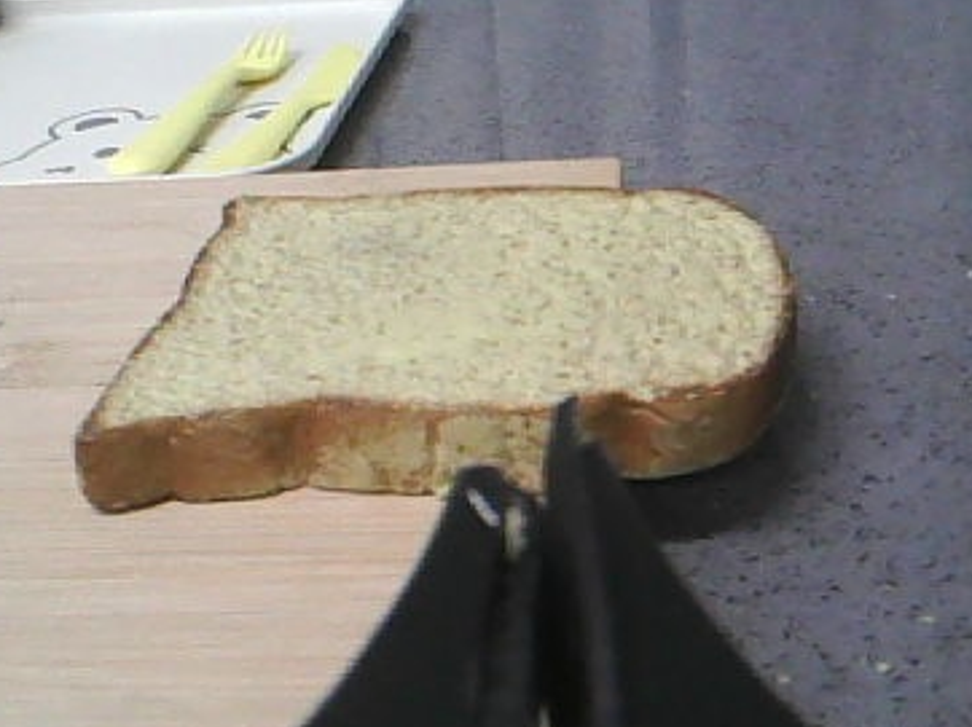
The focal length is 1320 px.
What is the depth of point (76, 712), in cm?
21.2
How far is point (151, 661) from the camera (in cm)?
22.1
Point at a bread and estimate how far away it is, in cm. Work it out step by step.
Pixel: (355, 339)
Opposite edges: (133, 356), (792, 321)
Apparent size = sqrt((792 - 133)^2 + (356 - 321)^2) = 660 px
Physical size ≈ 13.9 cm
Distance = focal length * physical size / apparent size = 1320 * 13.9 / 660 = 27.8 cm
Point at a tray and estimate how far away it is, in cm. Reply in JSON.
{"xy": [52, 81], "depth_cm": 58.9}
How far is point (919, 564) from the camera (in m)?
0.25
